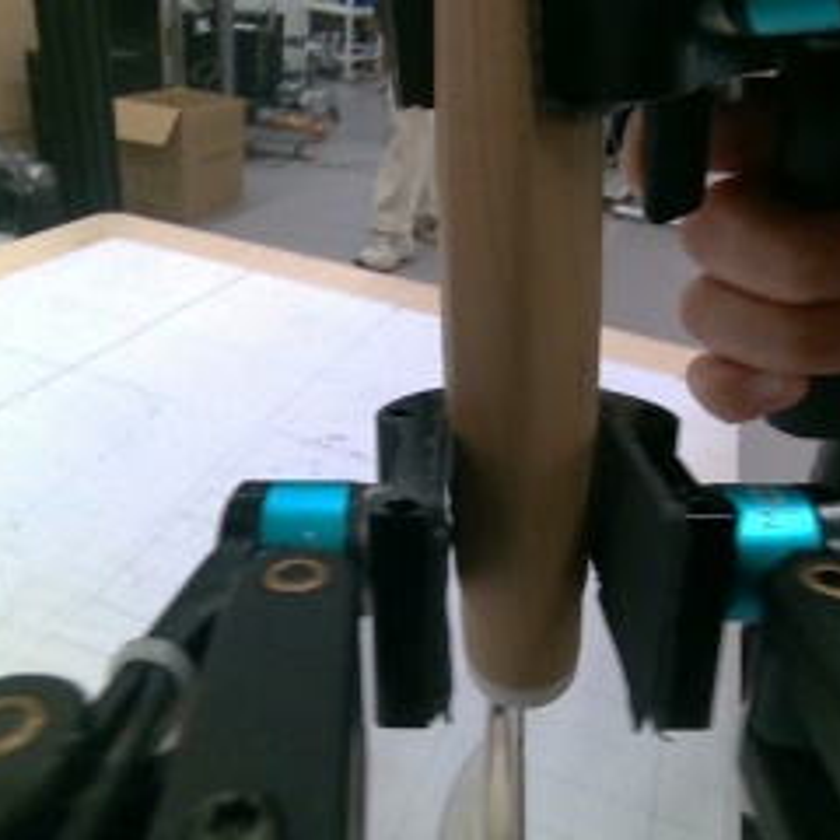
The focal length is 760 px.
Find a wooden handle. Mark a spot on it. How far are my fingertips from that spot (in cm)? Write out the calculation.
Where the fingertips would meet: pixel (513, 469), depth ≈ 11.4 cm
Wooden handle: pixel (516, 152), depth ≈ 7.8 cm
Forward = object depth − fingertip depth = 7.8 − 11.4 = -3.6 cm
Right of the fingertips ≈ -0.3 cm
Down from the fingertips ≈ -3.5 cm
Total distance = √(forward² + right² + down²) = √((-3.6)² + (-0.3)² + (-3.5)²) = 5.0 cm
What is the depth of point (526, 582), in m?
0.095
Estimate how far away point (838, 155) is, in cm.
14.1
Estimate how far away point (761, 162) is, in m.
0.157
